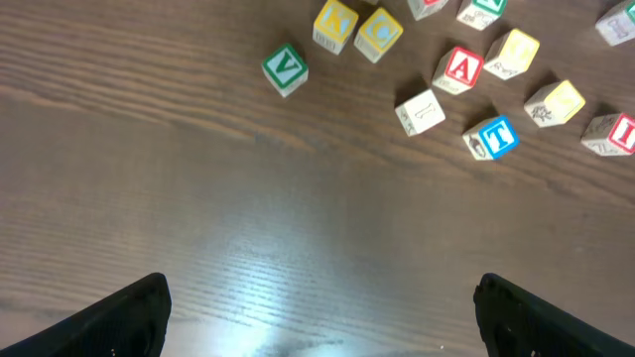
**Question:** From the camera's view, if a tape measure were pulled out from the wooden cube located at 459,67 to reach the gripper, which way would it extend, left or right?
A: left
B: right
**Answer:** A

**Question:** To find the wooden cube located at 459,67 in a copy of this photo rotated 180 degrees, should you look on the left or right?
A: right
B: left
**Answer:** B

